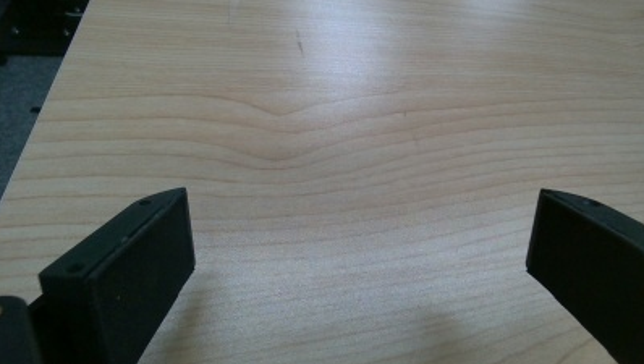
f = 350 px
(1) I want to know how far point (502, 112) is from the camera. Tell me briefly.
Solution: The estimated depth of point (502, 112) from the camera is 17.2cm.
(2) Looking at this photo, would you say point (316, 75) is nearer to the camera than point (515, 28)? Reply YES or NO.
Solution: YES
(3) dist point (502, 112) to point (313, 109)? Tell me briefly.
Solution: The straight-line distance between point (502, 112) and point (313, 109) is 9.5cm.
